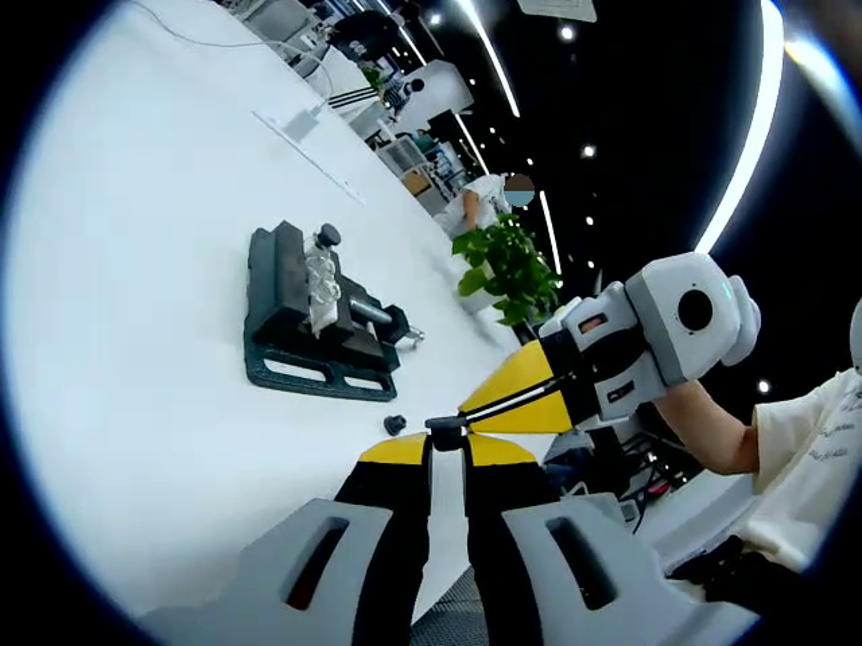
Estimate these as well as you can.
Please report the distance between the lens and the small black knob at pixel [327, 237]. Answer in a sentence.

Looking through the camera, the small black knob at pixel [327, 237] is about 18 centimeters away.

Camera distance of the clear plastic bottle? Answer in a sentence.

The depth of the clear plastic bottle is 17 centimeters.

